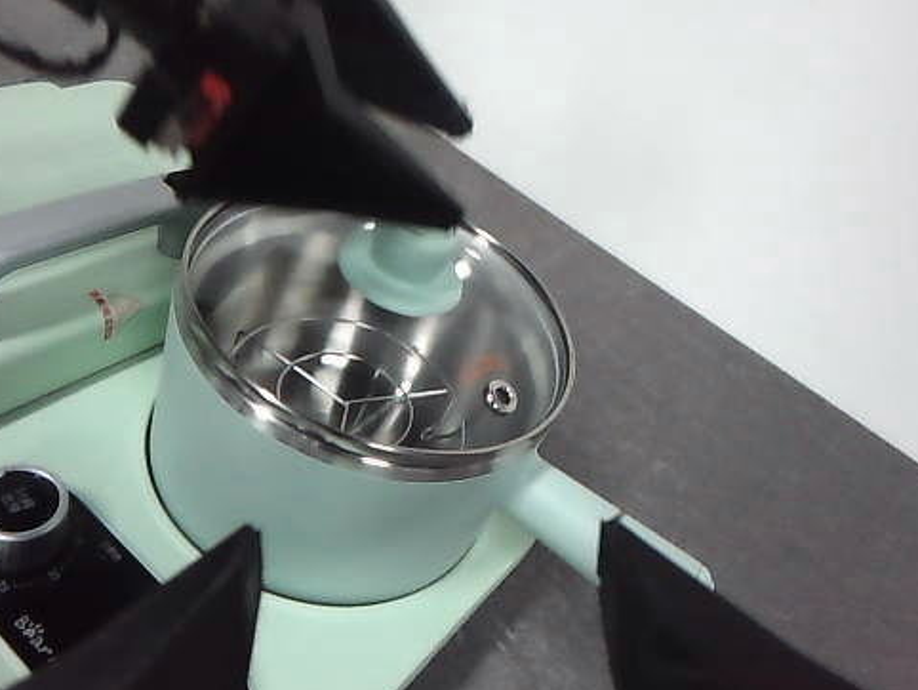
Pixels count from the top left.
Q: Should the TCP slide left or right to align with the pot at (360, 340)?
A. right
B. left
A: B
Q: Tell me whether the lid at (402, 353) is left or right of the end effector.
A. left
B. right
A: A
Q: Where along the depth axis is the lid at (402, 353), counting from the camera?
A. 55 cm
B. 39 cm
A: B
Q: would 40 cm of forward travel leave the gripper short of the pot at (360, 340)
A. Yes
B. No
A: B
